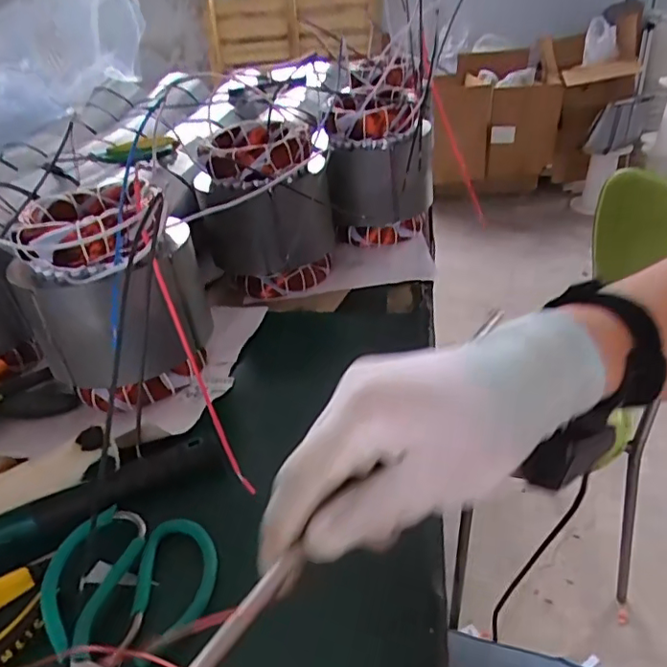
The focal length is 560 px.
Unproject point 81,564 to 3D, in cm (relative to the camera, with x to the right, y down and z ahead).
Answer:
(-17.2, 15.9, 38.4)

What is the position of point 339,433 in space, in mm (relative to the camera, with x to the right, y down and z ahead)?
(2, 40, 222)

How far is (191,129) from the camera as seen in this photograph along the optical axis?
0.991 meters

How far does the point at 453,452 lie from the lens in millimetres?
230

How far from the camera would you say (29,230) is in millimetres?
459

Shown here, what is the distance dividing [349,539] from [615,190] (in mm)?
900

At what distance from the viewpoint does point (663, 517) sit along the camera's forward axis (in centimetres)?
124.6

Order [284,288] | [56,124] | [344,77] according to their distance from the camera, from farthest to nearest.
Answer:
1. [56,124]
2. [344,77]
3. [284,288]

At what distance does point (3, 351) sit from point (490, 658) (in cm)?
56.4

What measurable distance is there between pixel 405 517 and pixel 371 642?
0.541 ft

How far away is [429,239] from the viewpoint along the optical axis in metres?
0.852

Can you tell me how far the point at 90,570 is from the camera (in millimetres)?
387

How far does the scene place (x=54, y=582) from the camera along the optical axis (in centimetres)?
36.2

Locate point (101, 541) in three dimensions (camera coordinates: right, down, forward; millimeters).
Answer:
(-163, 146, 392)

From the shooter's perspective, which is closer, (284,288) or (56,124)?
(284,288)

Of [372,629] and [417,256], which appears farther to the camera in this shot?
[417,256]

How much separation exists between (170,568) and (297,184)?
0.423 metres

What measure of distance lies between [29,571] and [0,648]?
52 mm

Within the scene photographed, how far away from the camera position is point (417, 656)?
34.1 cm

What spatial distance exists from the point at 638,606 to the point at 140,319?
1.131m

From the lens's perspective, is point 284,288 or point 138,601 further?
point 284,288

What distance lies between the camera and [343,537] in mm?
224

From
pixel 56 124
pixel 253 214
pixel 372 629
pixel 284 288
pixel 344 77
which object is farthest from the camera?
pixel 56 124
